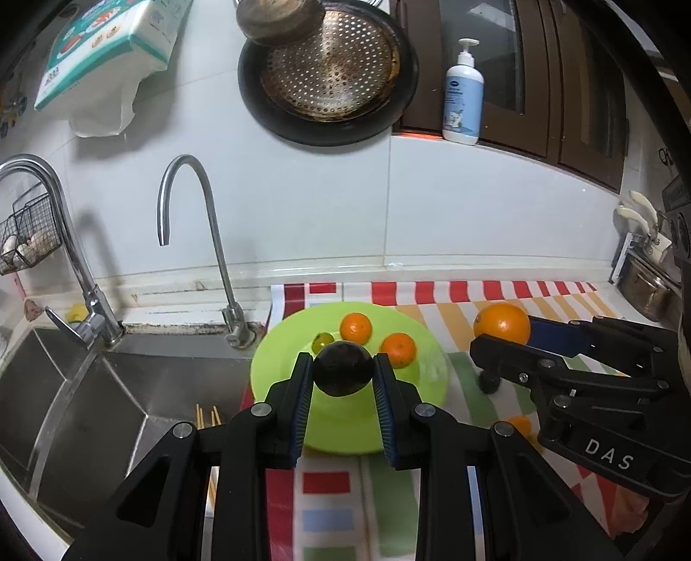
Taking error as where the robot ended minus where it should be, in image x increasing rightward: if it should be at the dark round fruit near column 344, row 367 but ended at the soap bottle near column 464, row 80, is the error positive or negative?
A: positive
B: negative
A: positive
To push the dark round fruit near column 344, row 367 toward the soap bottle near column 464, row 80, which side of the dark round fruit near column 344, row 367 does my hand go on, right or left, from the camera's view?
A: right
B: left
B: left
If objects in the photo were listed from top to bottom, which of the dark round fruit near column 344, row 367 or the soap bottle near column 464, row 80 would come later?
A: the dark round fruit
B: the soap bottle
A: the dark round fruit
